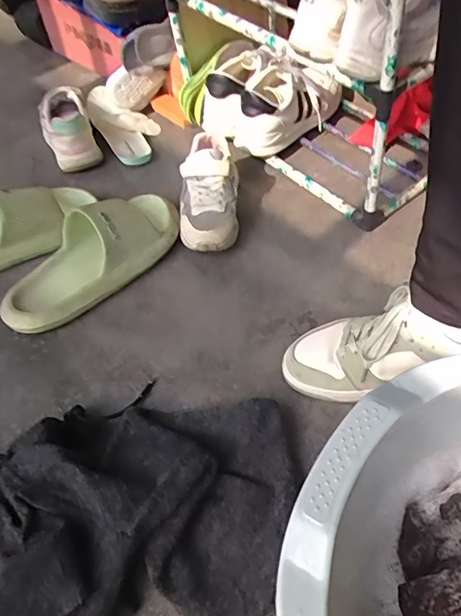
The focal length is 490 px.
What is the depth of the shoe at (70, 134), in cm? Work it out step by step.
Edges: (53, 88), (82, 170)
True span across the line of sight ≈ 13.9 cm
Apparent span = sqrt((82 - 53)^2 + (170 - 88)^2) = 87 px
Depth = focal length * true span / apparent span = 490 * 13.9 / 87 = 78.3 cm
